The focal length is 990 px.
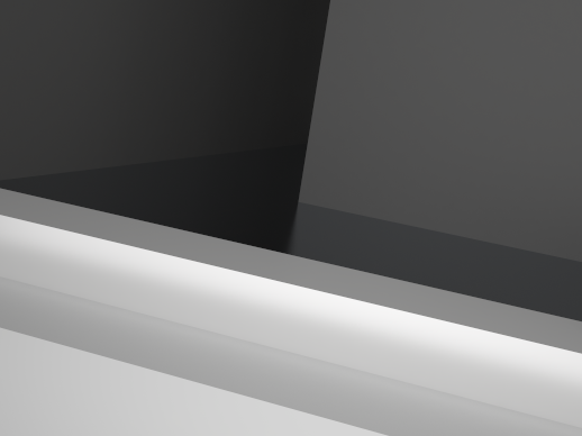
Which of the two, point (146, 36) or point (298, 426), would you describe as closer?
point (298, 426)

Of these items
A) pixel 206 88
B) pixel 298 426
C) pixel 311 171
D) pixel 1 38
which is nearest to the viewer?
pixel 298 426

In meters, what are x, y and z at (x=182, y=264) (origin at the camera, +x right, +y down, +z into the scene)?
(-0.10, 0.04, 0.96)

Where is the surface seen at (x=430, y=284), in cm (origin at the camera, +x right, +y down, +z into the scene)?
(72, 34, 515)

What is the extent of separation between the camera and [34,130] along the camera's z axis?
21.2 feet

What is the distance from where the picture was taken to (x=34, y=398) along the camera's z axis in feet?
4.67

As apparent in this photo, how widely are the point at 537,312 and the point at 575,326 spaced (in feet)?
0.14

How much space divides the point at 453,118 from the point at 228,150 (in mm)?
3057

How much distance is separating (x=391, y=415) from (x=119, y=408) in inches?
25.6

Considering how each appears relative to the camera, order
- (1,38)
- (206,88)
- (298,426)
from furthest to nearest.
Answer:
(206,88) → (1,38) → (298,426)

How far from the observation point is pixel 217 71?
858cm

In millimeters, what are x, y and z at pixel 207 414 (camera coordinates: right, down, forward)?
(-103, 244, 1328)

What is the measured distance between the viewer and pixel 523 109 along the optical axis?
6.39 meters

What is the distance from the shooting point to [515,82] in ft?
20.9

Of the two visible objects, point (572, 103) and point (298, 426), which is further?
point (572, 103)

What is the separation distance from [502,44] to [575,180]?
1009 millimetres

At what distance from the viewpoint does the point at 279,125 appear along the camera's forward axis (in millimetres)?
10104

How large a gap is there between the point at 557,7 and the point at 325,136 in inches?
72.4

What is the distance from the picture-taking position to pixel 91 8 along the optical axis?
668 cm

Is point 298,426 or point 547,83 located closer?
point 298,426

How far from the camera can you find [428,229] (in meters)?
6.72

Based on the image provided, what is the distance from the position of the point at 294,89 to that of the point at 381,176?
3674mm

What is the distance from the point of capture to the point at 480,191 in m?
6.56
